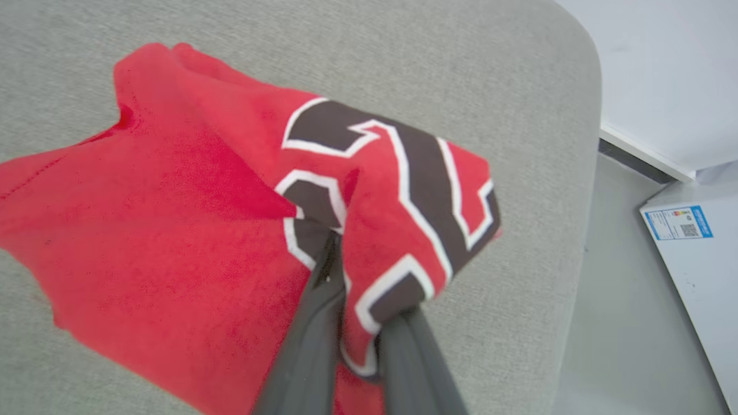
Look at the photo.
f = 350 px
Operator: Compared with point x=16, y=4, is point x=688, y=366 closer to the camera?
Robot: no
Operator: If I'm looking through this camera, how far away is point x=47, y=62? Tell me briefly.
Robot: Roughly 7.8 in.
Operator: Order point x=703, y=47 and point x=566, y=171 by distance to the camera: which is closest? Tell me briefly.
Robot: Point x=566, y=171.
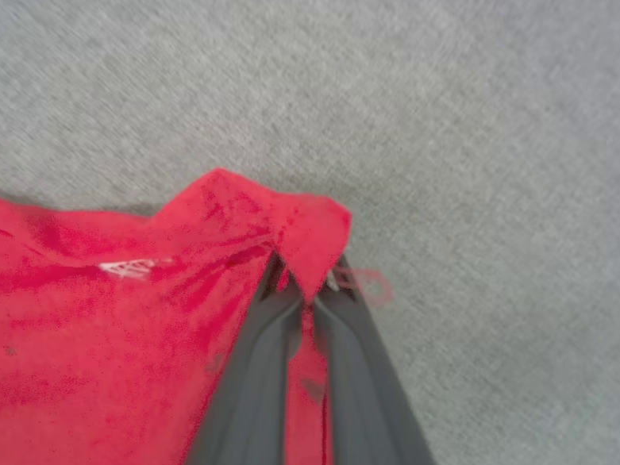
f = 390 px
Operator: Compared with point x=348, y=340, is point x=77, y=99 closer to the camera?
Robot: no
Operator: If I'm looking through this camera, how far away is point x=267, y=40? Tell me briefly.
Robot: Roughly 5.2 in.
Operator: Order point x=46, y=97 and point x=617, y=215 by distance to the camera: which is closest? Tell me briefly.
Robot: Point x=46, y=97.
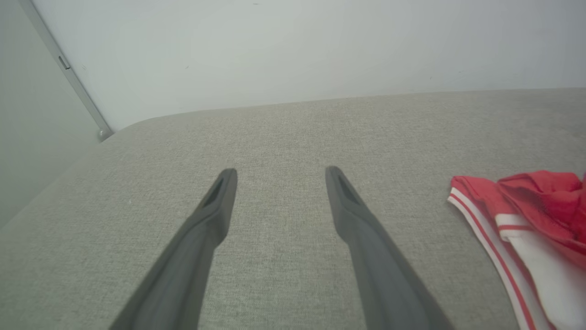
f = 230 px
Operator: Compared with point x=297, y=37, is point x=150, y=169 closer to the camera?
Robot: yes
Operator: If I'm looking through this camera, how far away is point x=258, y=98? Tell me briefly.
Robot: Roughly 24.7 in.
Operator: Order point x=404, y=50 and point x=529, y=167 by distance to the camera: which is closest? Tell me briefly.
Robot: Point x=529, y=167.
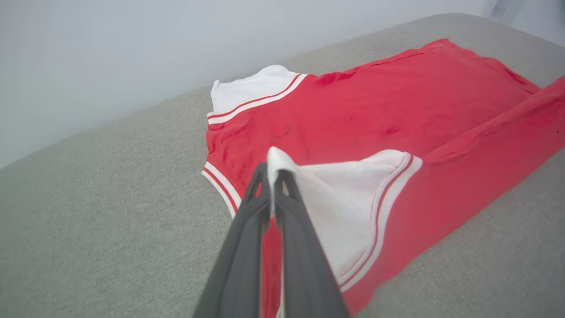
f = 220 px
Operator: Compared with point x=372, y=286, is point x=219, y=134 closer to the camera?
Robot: no
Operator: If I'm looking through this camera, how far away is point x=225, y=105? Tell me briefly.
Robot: Roughly 12.6 in.
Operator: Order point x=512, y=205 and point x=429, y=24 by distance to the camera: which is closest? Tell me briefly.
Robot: Point x=512, y=205.
